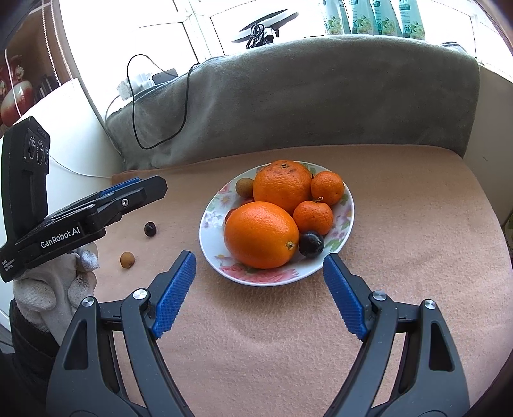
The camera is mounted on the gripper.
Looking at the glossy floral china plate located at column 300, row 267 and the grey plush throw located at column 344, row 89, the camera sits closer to the glossy floral china plate.
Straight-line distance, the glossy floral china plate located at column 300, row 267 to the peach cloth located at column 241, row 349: 9.7 cm.
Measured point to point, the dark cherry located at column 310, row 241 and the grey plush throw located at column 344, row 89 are 21.6 cm apart.
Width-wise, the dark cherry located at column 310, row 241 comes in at 2.3 cm.
